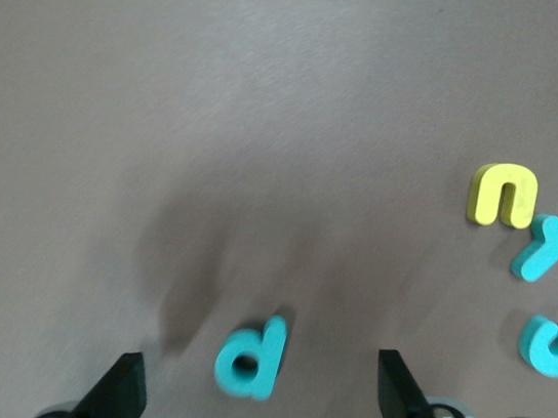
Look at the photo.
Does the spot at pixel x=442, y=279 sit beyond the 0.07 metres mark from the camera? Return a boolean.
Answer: true
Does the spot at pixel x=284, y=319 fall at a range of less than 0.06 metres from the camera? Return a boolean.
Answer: false
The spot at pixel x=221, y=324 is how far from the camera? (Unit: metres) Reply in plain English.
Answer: It's about 0.161 metres away.
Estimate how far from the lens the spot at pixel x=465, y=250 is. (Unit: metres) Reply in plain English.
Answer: I'd say 0.159 metres.
